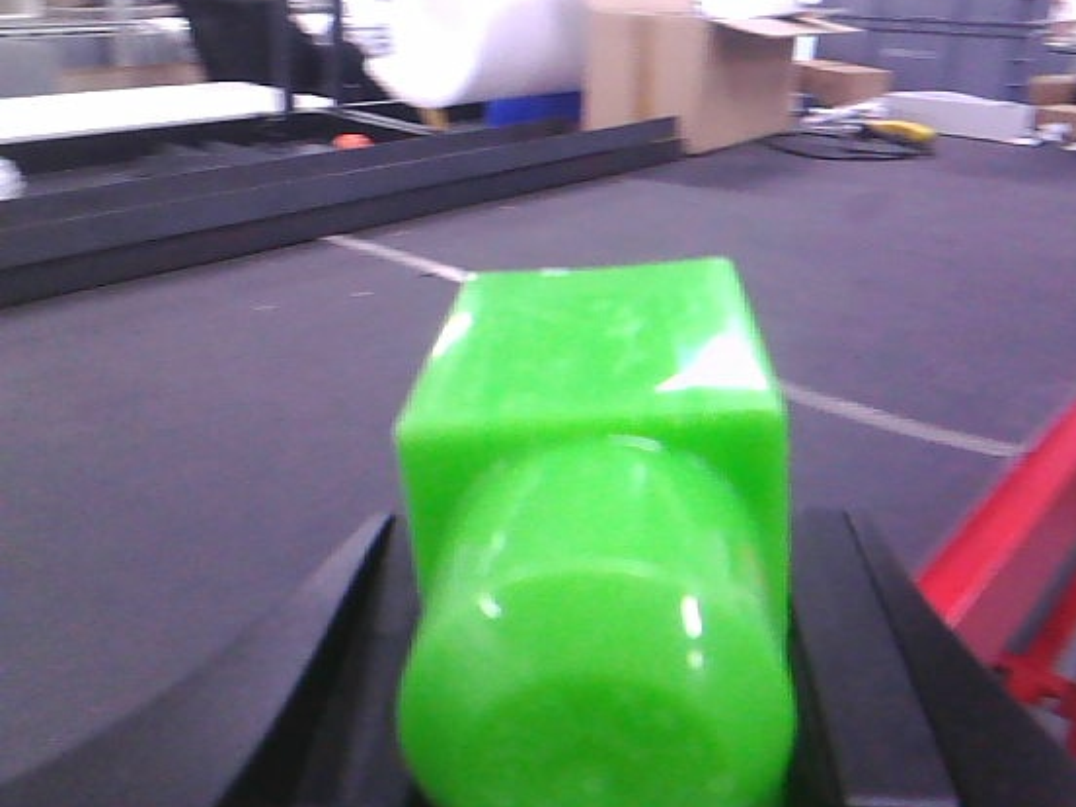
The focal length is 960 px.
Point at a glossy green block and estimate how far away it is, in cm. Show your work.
Pixel: (591, 435)
Edge pixels: (414, 537), (787, 534)
Size in pixels = sqrt((787 - 414)^2 + (537 - 534)^2) = 373 px
Actual size: about 3.7 cm
Depth = focal length * actual size / size in pixels = 960 * 3.7 / 373 = 9.5 cm
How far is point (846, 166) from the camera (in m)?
1.720
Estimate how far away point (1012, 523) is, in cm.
66.7
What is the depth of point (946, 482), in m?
0.708
